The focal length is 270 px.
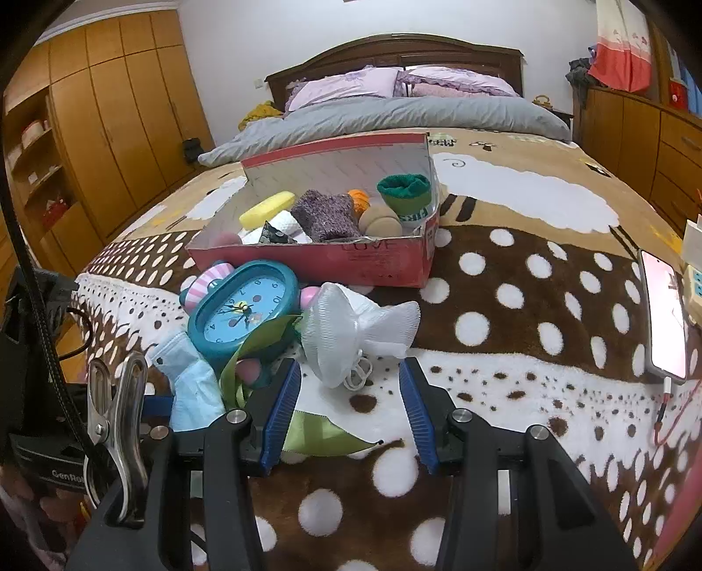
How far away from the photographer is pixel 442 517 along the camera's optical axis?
9.9 centimetres

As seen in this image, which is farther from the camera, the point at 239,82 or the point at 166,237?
the point at 239,82

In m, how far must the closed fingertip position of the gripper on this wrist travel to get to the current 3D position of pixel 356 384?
0.048

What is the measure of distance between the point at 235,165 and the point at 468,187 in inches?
39.69

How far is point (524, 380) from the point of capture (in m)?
0.141

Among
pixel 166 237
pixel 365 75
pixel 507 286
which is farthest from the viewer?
pixel 365 75

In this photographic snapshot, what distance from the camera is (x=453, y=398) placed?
0.488 feet

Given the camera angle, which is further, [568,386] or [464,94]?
[464,94]

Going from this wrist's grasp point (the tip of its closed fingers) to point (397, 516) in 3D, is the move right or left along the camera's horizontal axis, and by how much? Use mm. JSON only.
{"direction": "right", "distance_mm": 23}

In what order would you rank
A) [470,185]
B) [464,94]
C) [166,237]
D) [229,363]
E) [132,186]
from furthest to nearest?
[132,186] → [464,94] → [166,237] → [470,185] → [229,363]

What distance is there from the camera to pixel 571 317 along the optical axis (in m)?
0.167

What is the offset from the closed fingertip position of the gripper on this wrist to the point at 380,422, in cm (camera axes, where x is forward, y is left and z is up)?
(2.1, -1.6, -4.0)

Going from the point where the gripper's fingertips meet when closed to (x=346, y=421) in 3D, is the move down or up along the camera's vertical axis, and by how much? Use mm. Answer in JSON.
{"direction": "down", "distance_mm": 42}

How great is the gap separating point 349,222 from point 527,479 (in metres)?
0.228

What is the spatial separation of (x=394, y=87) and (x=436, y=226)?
1.528 meters

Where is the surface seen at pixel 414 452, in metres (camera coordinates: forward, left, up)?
(0.131, -0.035, -0.088)

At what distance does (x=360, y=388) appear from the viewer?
0.170m

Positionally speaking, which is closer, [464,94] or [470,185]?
[470,185]

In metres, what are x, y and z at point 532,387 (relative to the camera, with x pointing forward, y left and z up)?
(0.136, -0.114, -0.058)

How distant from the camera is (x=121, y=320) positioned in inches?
11.96

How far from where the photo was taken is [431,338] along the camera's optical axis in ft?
0.607

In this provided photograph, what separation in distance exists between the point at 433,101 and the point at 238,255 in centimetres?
96.4

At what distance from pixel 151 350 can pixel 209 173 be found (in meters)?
1.139

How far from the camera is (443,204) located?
304 mm

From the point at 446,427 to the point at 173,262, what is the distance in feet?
1.422

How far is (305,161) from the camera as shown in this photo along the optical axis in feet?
1.088

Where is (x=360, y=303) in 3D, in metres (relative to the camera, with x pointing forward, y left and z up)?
(0.180, -0.006, -0.006)
